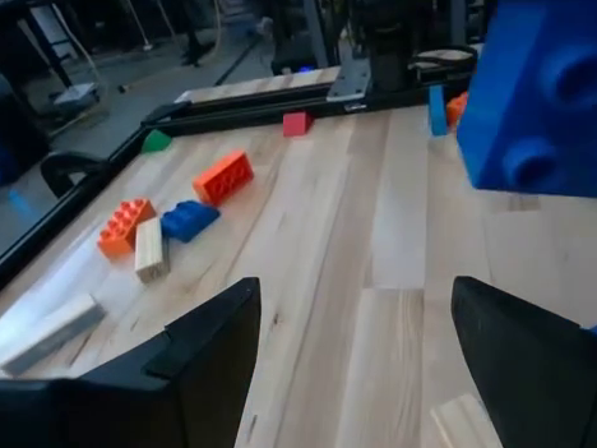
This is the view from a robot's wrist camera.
**From where this photo was taken, how far away is the spot at (213, 114)?
(1) 41 inches (2) 24 inches**
(2)

**Now determine: the spot at (406, 276) or the spot at (217, 430), which is farther from the camera?
(1) the spot at (217, 430) (2) the spot at (406, 276)**
(2)

**Tell me how much more distant the spot at (89, 134) is than the spot at (125, 204).
(1) 52 inches (2) 36 inches (3) 108 inches (4) 75 inches**
(3)

**Let me know the depth of the spot at (70, 137).
(1) 129 inches (2) 87 inches (3) 58 inches (4) 191 inches**
(1)

**Give me the depth of the spot at (24, 28).
(1) 310 inches (2) 145 inches**
(2)

**How far is the spot at (406, 276) located from the spot at (24, 28)?
(1) 87 inches (2) 42 inches (3) 179 inches**
(3)

